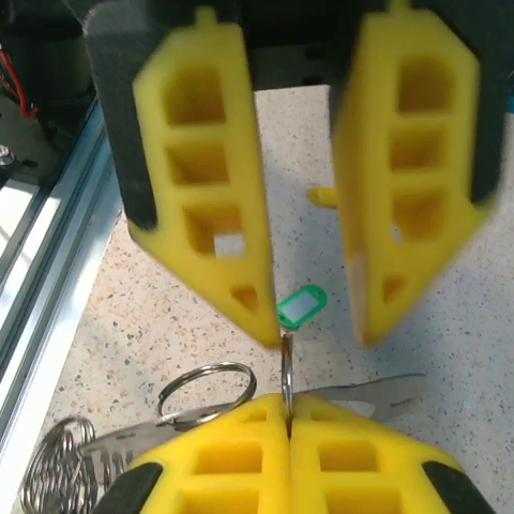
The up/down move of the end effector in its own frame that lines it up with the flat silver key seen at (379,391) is 14.2 cm down.
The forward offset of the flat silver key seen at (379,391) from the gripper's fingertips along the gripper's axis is 15.8 cm.
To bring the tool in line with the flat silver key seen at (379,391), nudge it right.
